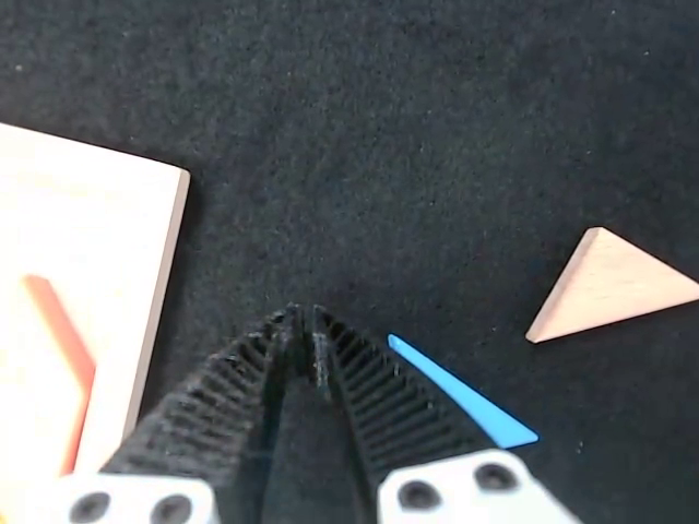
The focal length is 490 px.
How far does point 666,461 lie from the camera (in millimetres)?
140

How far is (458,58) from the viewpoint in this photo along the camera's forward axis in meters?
0.136

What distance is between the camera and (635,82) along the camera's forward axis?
0.137m

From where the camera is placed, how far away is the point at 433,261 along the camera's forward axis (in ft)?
0.449

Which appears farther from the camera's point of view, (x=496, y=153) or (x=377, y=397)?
(x=496, y=153)

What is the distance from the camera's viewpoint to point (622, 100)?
0.137 meters

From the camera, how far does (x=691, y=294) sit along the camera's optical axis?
0.431 feet

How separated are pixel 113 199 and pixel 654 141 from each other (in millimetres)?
148

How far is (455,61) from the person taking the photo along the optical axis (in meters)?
0.136

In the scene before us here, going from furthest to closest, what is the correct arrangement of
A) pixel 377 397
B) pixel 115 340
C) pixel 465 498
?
pixel 115 340 → pixel 377 397 → pixel 465 498

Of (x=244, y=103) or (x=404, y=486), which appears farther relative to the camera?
(x=244, y=103)

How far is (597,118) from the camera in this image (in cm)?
13.7

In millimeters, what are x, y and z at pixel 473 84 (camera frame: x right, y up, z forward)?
(36, 46, 136)

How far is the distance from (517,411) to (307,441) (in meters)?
0.059

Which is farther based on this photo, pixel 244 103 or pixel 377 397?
pixel 244 103

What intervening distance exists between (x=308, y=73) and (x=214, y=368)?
8.1cm

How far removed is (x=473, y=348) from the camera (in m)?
0.138

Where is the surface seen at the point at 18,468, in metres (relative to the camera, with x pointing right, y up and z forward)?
(-0.088, -0.058, 0.134)

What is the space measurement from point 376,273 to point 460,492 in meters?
0.069

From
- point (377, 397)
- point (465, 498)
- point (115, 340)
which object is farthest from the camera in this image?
point (115, 340)

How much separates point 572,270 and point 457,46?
68mm

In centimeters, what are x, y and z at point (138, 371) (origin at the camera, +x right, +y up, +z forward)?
(-5.4, -3.1, 13.2)
